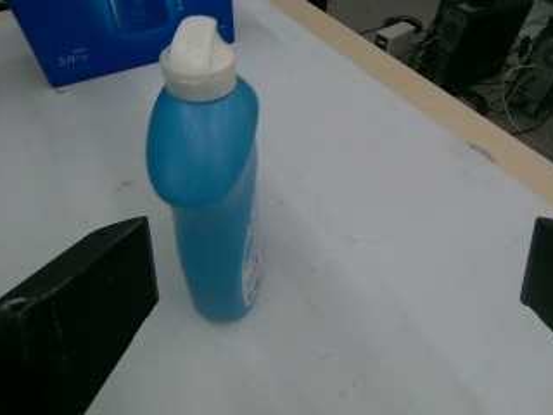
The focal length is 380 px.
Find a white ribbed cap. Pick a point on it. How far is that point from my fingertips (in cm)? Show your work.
Where the fingertips would meet: at (333, 229), depth ≈ 11.2 cm
White ribbed cap: at (197, 59), depth ≈ 16.0 cm
Ahead = object depth − fingertip depth = 16.0 − 11.2 = 4.8 cm
Right of the fingertips ≈ -5.4 cm
Down from the fingertips ≈ -7.0 cm
Straight-line distance = √(ahead² + right² + down²) = √(4.8² + (-5.4)² + (-7.0)²) = 10.1 cm
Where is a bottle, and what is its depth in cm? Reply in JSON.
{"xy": [201, 140], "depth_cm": 16.8}
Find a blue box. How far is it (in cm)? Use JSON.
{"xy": [94, 38], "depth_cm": 44.1}
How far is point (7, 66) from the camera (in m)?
0.476
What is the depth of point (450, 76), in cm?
160.4
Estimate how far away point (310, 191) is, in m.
0.372
